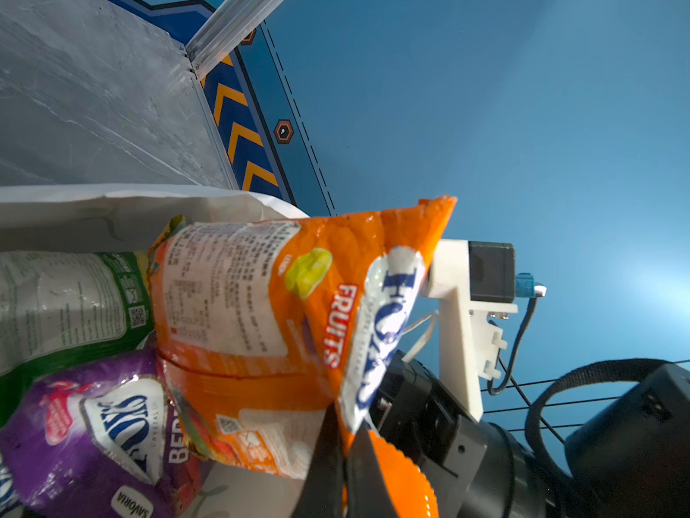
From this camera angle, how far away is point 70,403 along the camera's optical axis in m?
0.134

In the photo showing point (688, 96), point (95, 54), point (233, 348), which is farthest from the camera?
point (95, 54)

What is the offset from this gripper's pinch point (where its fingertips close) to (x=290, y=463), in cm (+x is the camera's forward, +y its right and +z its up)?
(1.0, -1.9, -1.9)

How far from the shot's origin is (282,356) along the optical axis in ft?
0.309

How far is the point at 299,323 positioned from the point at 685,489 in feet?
0.493

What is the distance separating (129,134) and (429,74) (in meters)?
0.453

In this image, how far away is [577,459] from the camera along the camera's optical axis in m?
0.139

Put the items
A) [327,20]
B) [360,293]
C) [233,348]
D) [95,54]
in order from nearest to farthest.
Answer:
[360,293]
[233,348]
[95,54]
[327,20]

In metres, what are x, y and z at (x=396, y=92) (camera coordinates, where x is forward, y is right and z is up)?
(0.476, 0.085, 0.259)

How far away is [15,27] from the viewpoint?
32.6cm

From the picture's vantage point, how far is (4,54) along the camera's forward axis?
1.022 ft

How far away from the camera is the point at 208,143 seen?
20.96 inches

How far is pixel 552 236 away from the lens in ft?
1.395

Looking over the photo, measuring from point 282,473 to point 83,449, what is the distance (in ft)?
0.337

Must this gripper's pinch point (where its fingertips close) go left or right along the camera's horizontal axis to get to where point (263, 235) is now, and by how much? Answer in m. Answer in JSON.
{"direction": "left", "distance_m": 0.028}

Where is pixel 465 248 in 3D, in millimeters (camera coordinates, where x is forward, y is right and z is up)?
(159, 66, 5)

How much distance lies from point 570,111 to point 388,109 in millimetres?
256

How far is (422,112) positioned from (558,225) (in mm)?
258

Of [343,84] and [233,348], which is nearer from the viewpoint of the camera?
[233,348]

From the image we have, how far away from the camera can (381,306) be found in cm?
7.9

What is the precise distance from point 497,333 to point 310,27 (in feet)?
1.883

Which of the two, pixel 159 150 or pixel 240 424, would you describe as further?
pixel 159 150

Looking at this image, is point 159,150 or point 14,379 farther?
point 159,150

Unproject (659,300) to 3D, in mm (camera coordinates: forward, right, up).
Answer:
(390, 422, -52)

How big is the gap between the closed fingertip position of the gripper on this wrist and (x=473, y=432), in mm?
69

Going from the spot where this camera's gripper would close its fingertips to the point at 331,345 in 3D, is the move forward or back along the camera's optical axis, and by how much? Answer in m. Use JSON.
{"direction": "back", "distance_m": 0.017}

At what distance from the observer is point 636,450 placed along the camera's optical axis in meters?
0.120
